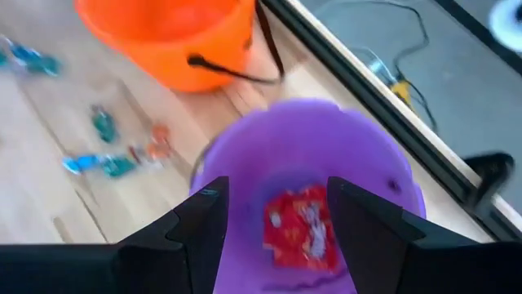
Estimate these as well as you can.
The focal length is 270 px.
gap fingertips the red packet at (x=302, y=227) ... 186 mm
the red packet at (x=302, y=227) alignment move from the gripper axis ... 34 mm right, then 124 mm down
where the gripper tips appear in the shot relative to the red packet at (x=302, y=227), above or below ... above
